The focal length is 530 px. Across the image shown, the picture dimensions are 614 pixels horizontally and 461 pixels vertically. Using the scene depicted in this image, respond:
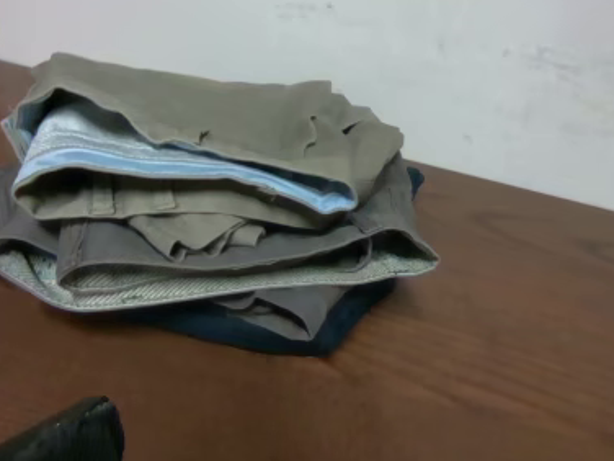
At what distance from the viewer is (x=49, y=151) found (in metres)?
0.269

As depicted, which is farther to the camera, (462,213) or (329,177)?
(462,213)

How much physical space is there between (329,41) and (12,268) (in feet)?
1.261

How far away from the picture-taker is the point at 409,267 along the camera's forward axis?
1.012 ft

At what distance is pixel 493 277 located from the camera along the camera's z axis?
1.413 feet

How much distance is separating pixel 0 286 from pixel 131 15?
14.29 inches

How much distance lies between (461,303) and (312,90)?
0.229 meters

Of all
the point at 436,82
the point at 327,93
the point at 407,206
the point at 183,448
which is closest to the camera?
the point at 183,448

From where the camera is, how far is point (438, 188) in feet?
1.816

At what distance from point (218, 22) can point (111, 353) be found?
389 millimetres

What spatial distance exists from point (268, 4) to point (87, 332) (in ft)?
1.241

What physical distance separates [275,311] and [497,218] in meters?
0.303

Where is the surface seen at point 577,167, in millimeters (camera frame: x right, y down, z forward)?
(302, -71, 560)

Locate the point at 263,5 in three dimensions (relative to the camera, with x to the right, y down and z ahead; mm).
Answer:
(-43, -231, 554)

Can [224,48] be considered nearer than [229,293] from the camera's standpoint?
No

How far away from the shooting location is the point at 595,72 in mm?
503

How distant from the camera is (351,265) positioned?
30.7 cm

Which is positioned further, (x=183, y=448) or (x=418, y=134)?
(x=418, y=134)

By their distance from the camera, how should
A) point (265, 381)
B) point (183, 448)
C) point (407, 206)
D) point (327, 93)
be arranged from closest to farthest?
1. point (183, 448)
2. point (265, 381)
3. point (407, 206)
4. point (327, 93)

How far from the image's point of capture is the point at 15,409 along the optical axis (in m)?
0.282

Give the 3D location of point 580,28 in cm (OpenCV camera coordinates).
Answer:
(26.6, -19.7, 48.6)

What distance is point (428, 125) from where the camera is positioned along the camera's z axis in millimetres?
576

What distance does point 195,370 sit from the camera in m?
0.315
